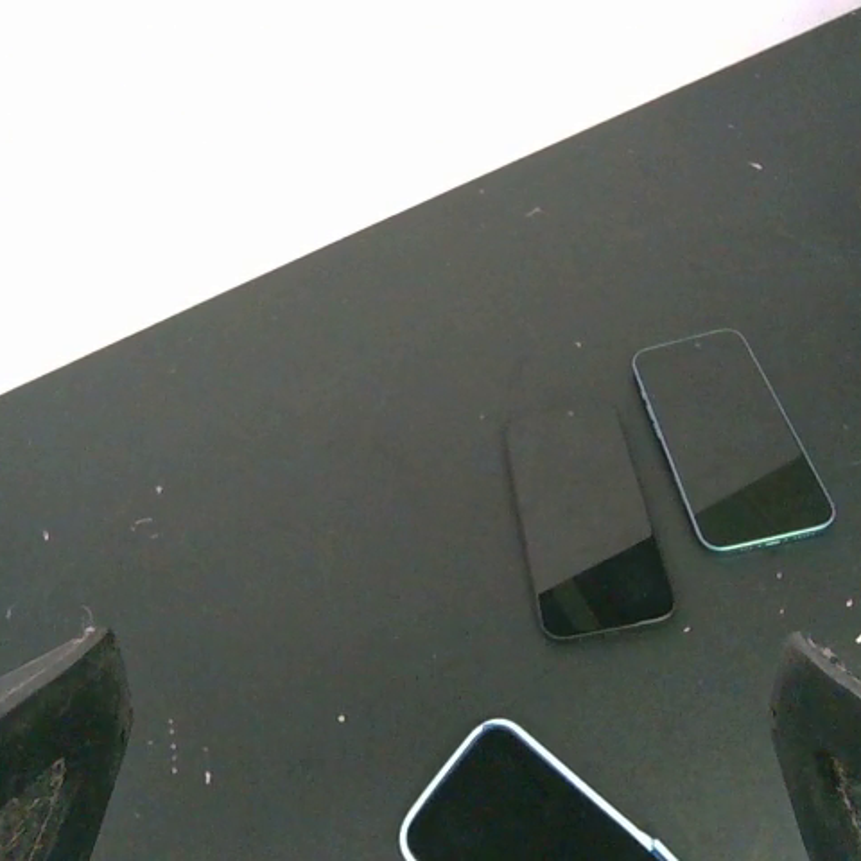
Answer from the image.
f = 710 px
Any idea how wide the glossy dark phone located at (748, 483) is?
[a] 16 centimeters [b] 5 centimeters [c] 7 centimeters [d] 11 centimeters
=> c
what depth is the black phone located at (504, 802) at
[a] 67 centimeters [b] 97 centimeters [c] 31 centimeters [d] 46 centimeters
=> c
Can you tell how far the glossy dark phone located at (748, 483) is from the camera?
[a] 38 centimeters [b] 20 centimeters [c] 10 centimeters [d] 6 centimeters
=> a
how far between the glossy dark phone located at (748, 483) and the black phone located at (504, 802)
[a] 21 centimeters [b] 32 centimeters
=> a
